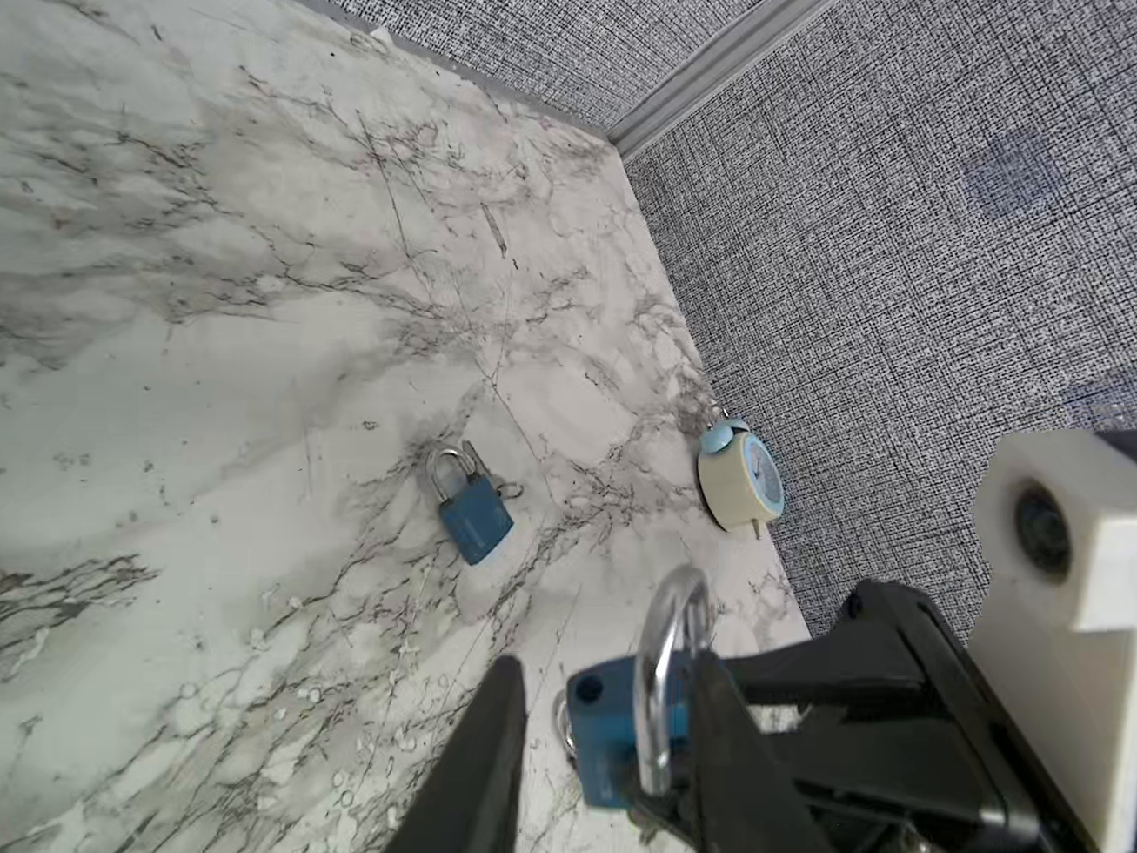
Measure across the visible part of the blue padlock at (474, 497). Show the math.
True span ≈ 3.6 cm
Edges: (439, 514), (496, 488)
Apparent span = √((496 - 439)² + (514 - 488)²) = 63 px
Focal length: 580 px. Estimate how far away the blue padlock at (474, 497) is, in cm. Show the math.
Depth = focal length × true span / apparent span = 580 × 3.6 / 63 = 33.1 cm
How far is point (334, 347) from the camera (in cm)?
31.6
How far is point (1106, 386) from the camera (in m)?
0.550
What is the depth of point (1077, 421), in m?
0.563
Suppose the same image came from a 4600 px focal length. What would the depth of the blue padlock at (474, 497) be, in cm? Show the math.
Depth = focal length × true span / apparent span = 4600 × 3.6 / 63 = 262.9 cm
